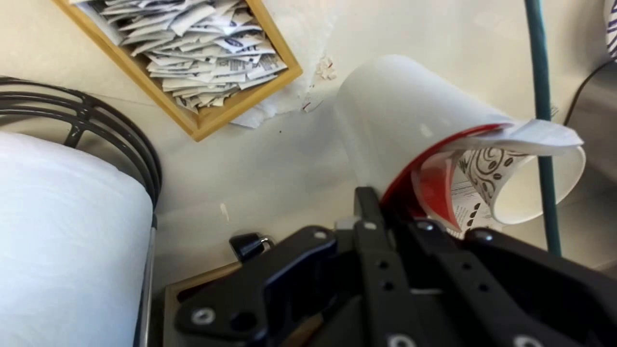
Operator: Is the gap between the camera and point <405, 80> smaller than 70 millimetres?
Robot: No.
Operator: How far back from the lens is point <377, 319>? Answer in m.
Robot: Close to 0.075 metres.
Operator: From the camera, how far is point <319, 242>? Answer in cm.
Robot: Looks like 11.5 centimetres.
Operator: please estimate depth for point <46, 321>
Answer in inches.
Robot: Maybe 6.4 inches.
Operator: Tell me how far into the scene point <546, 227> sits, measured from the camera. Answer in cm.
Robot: The camera is 26.5 centimetres from point <546, 227>.
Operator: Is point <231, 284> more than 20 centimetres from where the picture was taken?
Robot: No.
